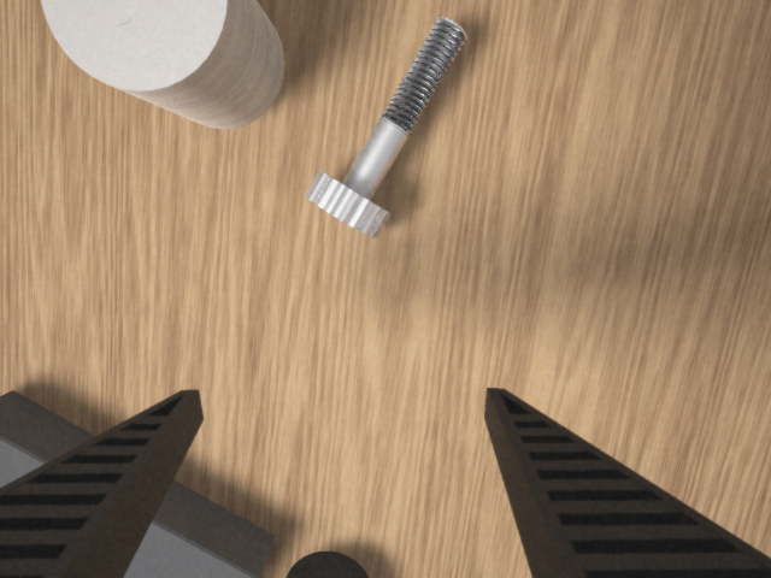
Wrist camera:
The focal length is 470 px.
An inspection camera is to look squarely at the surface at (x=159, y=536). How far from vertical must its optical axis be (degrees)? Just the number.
0

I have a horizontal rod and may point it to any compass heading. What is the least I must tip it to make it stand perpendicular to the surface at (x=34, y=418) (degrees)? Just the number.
0

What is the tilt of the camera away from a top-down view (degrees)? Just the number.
10

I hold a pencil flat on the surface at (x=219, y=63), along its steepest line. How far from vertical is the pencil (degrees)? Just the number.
0

